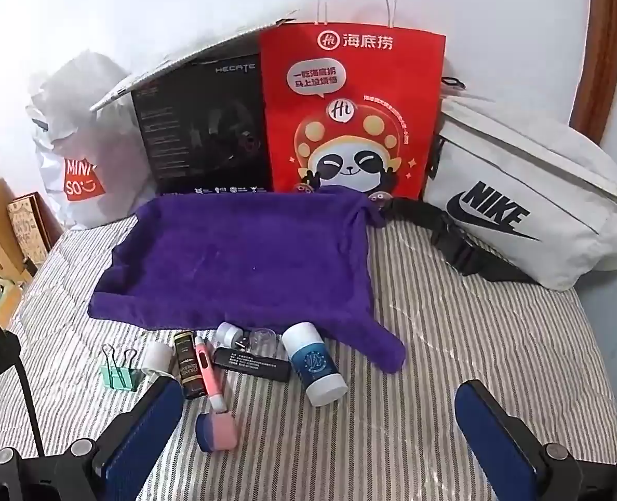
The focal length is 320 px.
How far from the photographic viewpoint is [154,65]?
37.7cm

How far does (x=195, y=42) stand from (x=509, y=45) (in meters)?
0.508

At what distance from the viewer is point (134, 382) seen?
0.282m

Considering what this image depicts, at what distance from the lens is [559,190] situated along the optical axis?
0.953ft

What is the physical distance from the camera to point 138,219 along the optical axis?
440 millimetres

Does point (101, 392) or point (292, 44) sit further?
point (292, 44)

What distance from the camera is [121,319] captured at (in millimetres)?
341

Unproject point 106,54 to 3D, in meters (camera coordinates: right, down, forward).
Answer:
(-0.380, -0.385, 0.430)

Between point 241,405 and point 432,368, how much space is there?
0.193 m

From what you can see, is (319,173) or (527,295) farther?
(319,173)

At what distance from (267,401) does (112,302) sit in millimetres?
221

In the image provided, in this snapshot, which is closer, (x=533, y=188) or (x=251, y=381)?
(x=251, y=381)

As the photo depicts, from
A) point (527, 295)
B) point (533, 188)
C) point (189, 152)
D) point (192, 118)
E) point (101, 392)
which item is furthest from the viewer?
point (189, 152)

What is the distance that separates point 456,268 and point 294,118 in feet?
0.961

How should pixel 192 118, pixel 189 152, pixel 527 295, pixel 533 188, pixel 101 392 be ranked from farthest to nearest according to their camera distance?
pixel 189 152
pixel 192 118
pixel 527 295
pixel 533 188
pixel 101 392

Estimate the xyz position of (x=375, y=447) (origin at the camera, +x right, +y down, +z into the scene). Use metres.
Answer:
(0.058, 0.170, 0.235)

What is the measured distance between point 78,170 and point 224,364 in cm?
38.8

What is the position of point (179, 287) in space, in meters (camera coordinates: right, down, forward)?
(-0.162, 0.043, 0.377)

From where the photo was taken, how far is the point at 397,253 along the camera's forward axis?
41.2cm

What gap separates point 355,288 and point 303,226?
0.490 feet

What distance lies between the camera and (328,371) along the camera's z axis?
0.260m

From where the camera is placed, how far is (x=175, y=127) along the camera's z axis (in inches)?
17.10

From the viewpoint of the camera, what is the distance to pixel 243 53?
0.365 metres
